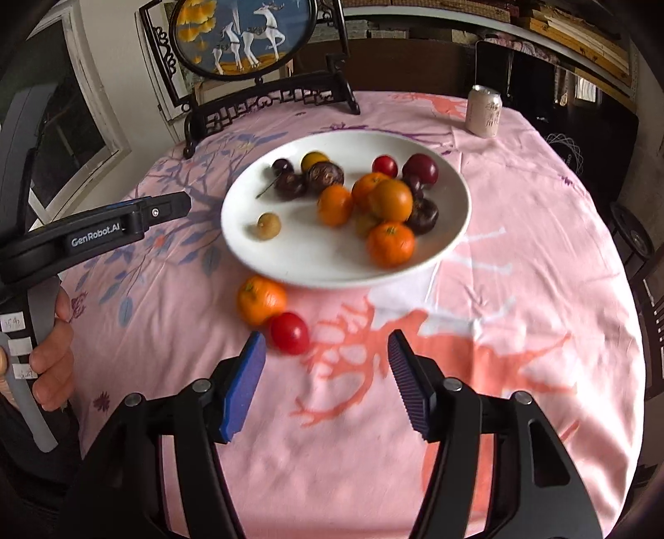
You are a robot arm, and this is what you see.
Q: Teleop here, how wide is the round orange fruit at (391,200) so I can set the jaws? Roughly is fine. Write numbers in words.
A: thirty-seven millimetres
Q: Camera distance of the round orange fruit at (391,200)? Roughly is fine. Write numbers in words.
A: one hundred ninety-three millimetres
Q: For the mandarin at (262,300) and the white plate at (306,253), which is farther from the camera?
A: the white plate
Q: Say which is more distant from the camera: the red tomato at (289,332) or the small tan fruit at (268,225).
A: the small tan fruit
